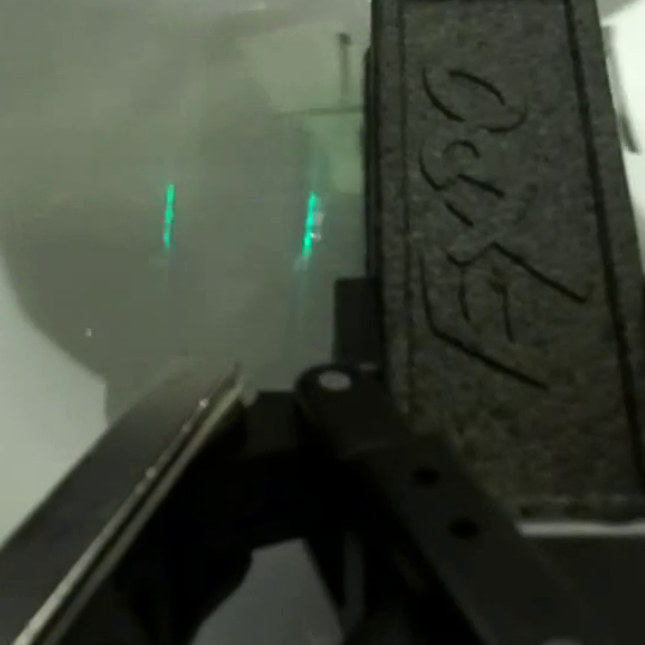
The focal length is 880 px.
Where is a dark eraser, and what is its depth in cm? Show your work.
Location: (506, 267)
Opposite edges: (372, 272), (634, 228)
Size in pixels = sqrt((634 - 372)^2 + (272 - 228)^2) = 266 px
Physical size ≈ 4.8 cm
Distance = focal length * physical size / size in pixels = 880 * 4.8 / 266 = 15.9 cm
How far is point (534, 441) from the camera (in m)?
0.142
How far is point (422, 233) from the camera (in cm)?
15.8
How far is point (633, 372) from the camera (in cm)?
14.5
